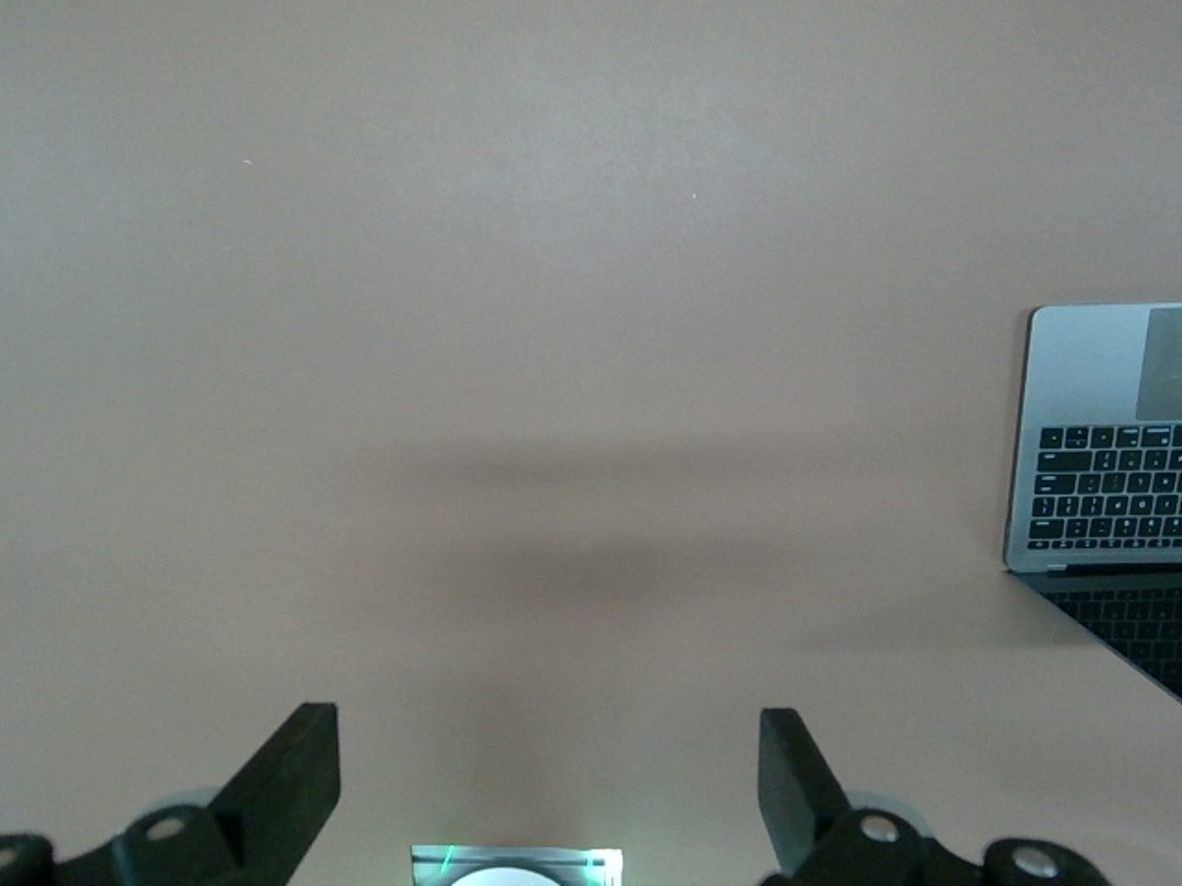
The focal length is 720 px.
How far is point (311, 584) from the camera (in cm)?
59.7
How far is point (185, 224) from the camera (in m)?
0.532
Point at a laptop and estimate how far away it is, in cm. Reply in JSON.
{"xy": [1094, 530], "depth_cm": 55.9}
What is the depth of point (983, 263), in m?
0.520
